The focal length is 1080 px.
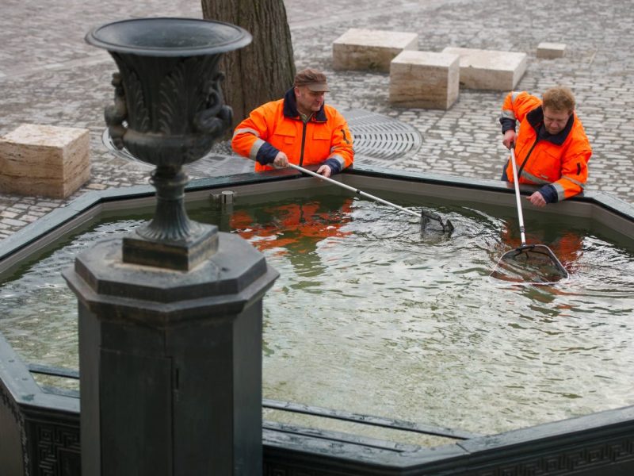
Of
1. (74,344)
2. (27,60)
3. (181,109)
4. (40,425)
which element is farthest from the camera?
(27,60)

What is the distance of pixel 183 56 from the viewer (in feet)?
12.5

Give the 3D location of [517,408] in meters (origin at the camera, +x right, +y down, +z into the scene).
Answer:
(1.01, 0.85, 5.43)

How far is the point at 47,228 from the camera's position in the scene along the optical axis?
695 centimetres

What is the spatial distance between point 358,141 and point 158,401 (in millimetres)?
8243

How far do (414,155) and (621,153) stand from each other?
224 centimetres

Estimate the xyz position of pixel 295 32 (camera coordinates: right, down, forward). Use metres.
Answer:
(-0.35, -3.38, 17.84)

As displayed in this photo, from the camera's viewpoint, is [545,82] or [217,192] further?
[545,82]

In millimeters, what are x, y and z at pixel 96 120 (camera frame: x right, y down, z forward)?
(-2581, -1367, 12680)

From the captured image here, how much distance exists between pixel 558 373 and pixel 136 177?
19.6 ft

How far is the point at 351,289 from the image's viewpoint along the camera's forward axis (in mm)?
6723

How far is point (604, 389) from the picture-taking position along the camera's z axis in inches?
221

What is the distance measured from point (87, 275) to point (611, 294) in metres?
3.69

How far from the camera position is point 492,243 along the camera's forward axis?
7.42 metres

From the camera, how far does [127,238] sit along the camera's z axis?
414cm

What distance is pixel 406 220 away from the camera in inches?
307

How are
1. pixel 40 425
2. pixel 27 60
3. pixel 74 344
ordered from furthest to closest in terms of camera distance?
pixel 27 60
pixel 74 344
pixel 40 425

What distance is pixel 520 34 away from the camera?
17812 mm

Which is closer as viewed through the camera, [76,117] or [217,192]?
[217,192]

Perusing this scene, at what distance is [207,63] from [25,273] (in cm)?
324

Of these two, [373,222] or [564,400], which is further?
[373,222]

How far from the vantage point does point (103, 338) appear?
13.5 feet

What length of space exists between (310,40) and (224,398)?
13.6 m
